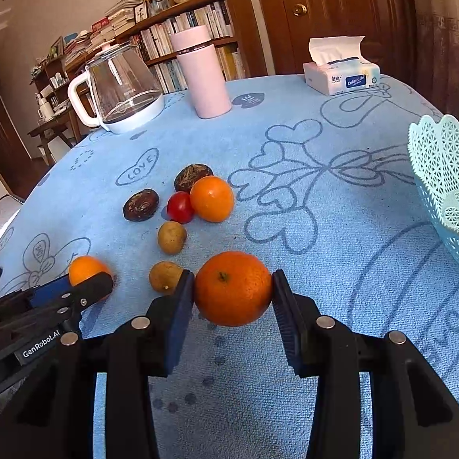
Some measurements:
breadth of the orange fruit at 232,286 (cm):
3.6
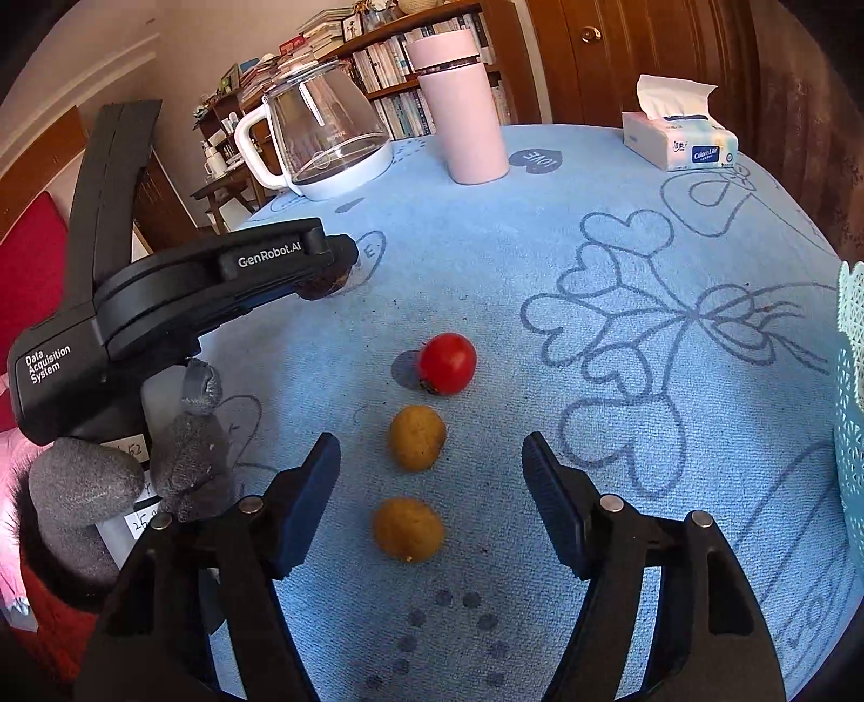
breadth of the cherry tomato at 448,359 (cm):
2.7
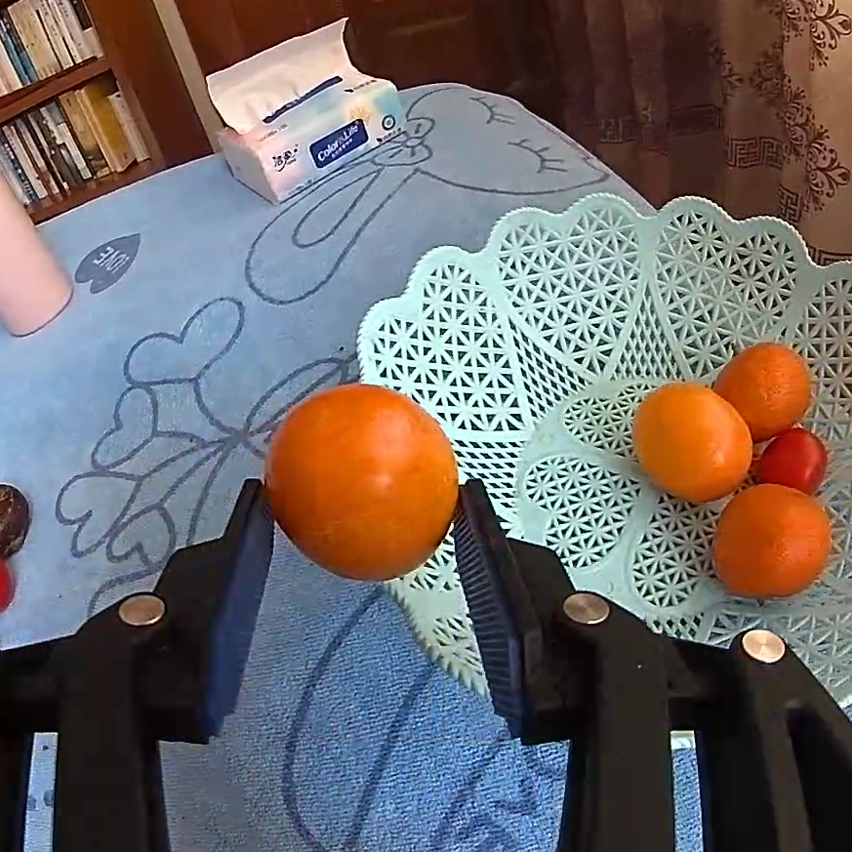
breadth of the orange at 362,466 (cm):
3.6
